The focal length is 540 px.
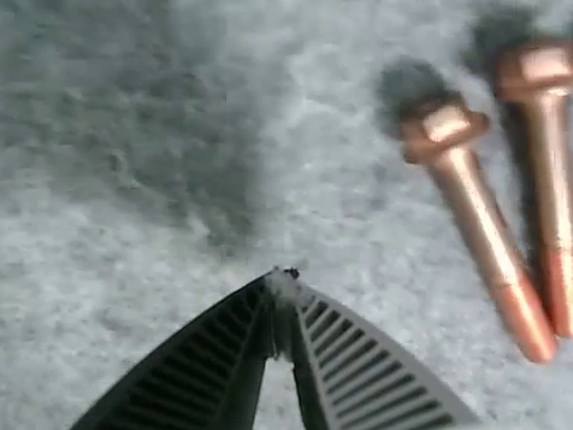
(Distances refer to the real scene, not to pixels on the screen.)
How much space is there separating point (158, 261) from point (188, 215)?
15 millimetres

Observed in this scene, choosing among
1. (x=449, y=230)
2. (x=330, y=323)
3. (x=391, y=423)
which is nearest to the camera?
(x=391, y=423)

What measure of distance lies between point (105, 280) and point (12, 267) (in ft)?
0.082

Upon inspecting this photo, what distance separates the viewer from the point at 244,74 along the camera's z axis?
12.5 centimetres

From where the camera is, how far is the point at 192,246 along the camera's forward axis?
0.139 meters

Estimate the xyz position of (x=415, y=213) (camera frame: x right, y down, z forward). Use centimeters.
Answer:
(3.2, 0.0, 13.4)

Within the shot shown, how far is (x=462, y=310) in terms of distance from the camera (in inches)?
5.58

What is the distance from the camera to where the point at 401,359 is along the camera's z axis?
0.097m

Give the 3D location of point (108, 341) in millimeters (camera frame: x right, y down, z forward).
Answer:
(-48, 34, 150)

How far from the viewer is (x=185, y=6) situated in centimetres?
12.3

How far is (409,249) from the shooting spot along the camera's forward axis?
0.449 feet

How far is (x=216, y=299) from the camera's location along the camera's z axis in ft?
0.468

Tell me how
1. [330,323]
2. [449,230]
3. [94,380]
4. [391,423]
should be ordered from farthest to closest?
[94,380]
[449,230]
[330,323]
[391,423]

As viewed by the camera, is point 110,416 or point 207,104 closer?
point 110,416

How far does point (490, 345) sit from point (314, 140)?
0.240 ft

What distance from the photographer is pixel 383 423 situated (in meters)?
0.083

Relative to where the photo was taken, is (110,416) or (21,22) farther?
(21,22)

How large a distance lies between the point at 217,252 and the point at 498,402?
0.088 metres

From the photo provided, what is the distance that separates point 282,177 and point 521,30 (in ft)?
0.208

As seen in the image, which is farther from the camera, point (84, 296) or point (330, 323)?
point (84, 296)

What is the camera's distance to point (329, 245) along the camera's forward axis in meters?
0.137

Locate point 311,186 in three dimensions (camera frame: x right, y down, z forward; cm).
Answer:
(0.6, -0.7, 13.2)

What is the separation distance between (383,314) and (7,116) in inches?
4.18
